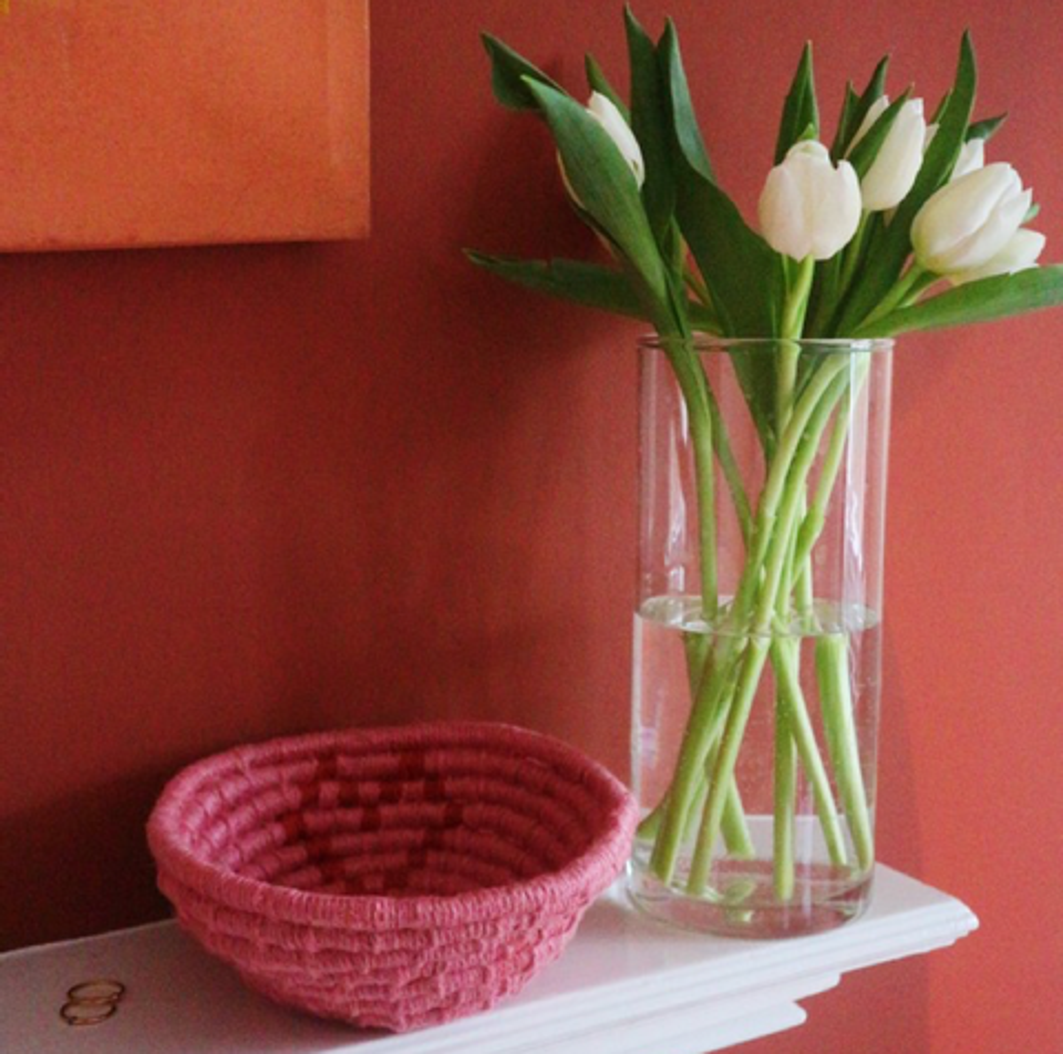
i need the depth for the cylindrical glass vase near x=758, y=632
87.2 cm

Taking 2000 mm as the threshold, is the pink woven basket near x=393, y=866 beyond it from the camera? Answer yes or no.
no

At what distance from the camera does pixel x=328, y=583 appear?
92.0 cm

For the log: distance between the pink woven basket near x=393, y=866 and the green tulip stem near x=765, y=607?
19.5 cm

